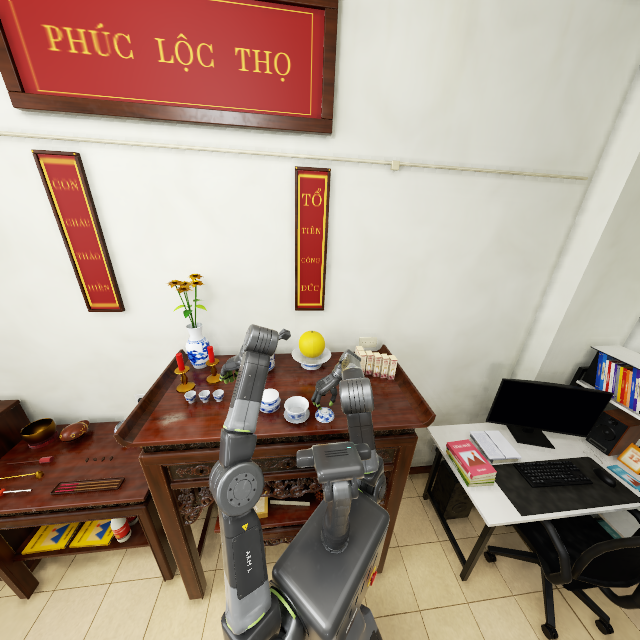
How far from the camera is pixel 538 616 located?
1.428m

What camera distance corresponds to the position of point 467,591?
1.512 metres

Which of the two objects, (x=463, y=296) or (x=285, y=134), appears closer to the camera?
(x=285, y=134)

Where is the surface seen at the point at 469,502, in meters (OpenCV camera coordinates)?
(1.084, 1.323, 1.806)

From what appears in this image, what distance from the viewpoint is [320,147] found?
3.781ft

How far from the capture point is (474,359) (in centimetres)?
176.2

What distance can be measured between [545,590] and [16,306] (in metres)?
3.295

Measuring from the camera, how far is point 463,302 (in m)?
1.568

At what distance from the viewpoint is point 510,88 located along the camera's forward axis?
3.762 ft

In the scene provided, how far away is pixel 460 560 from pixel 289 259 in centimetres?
212.9

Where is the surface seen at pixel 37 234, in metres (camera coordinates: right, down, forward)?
(-1.316, -0.398, 1.160)

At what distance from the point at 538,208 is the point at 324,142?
1233 millimetres

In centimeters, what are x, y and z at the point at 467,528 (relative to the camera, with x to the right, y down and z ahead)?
(107.8, 152.4, 182.0)

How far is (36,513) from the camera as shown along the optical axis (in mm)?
1177

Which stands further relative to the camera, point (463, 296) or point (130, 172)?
point (463, 296)

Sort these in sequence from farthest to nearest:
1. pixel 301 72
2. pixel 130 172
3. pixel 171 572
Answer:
pixel 171 572 > pixel 130 172 > pixel 301 72

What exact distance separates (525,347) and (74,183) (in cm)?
271.8

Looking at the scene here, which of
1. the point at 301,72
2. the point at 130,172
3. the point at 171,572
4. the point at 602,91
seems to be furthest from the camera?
the point at 171,572

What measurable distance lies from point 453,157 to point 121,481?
2.310 meters

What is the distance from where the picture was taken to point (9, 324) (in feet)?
4.282

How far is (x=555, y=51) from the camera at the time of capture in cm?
111.1

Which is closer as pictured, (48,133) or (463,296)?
(48,133)

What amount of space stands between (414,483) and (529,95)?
262.0 centimetres
